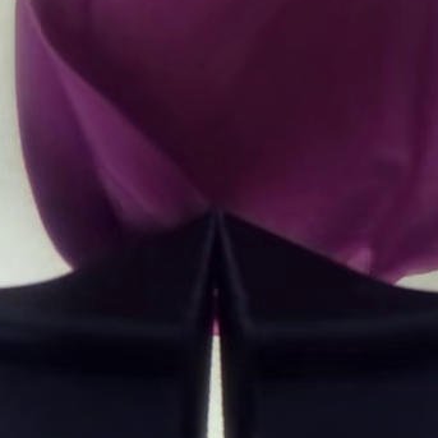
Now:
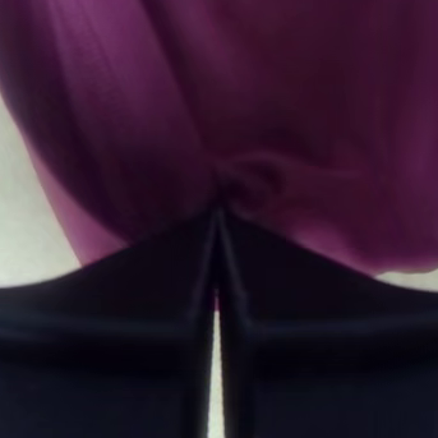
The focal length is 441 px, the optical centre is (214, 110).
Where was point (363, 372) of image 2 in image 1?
on the gripper
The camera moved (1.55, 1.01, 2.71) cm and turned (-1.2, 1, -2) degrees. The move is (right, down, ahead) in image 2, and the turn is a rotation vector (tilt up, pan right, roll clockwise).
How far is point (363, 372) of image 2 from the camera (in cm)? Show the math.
Same point in image 1: it moves with the camera, so can't triangulate
Estimated depth ≈ 3.9 cm
